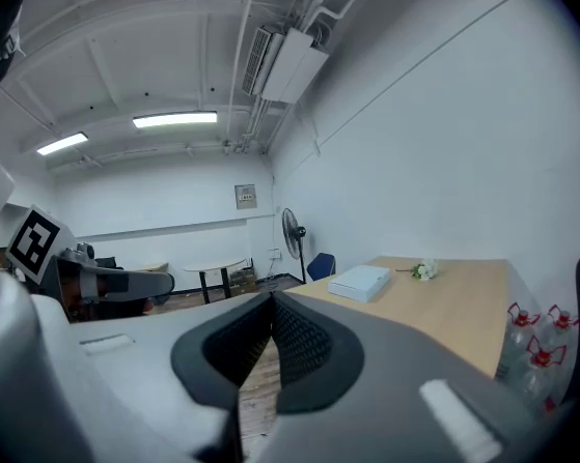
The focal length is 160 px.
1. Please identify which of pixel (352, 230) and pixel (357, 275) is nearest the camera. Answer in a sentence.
That would be pixel (357, 275).
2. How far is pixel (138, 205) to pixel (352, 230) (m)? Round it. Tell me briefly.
About 3.8 metres, straight-line.
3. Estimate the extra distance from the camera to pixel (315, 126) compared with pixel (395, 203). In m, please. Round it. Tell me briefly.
About 0.7 metres further away.
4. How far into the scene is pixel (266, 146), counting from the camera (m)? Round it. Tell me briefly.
Estimated at 3.2 metres.
